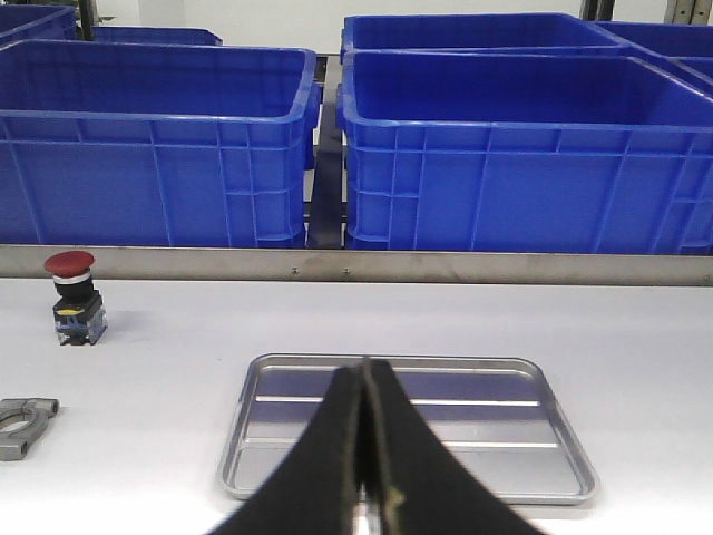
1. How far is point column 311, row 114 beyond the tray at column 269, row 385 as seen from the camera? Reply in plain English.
How much farther point column 311, row 114 is than the tray at column 269, row 385 from the camera: 164 mm.
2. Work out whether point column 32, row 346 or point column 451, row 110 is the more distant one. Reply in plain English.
For point column 32, row 346 versus point column 451, row 110, the deeper object is point column 451, row 110.
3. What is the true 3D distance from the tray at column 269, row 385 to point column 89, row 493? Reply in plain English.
The distance from the tray at column 269, row 385 to point column 89, row 493 is 139 mm.
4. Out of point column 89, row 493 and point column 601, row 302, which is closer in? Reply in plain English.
Looking at point column 89, row 493 and point column 601, row 302, the camera sits closer to point column 89, row 493.
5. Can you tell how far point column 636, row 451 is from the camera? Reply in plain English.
The image puts point column 636, row 451 at a depth of 375 mm.
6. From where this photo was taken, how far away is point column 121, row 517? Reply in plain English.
Point column 121, row 517 appears at a camera distance of 317 mm.
